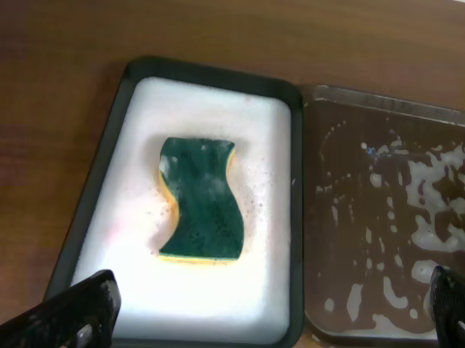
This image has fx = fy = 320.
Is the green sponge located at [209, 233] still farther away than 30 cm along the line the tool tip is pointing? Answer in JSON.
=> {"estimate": false}
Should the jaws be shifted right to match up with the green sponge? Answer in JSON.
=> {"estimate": false}
